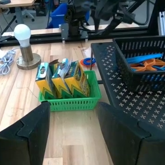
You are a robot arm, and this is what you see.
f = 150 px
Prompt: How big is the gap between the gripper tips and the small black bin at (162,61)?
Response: 255 millimetres

